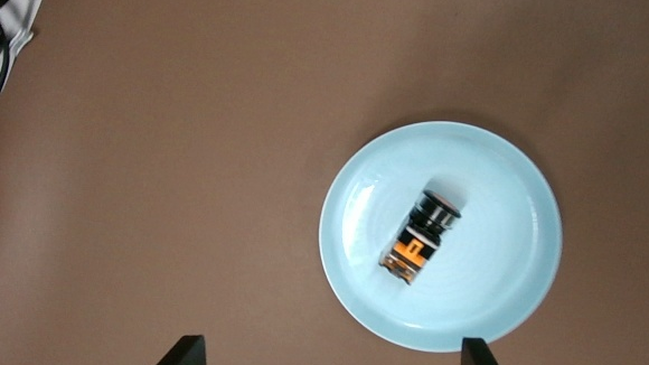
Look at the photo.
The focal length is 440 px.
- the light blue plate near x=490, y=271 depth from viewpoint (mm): 344
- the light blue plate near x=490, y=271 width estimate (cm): 18.6
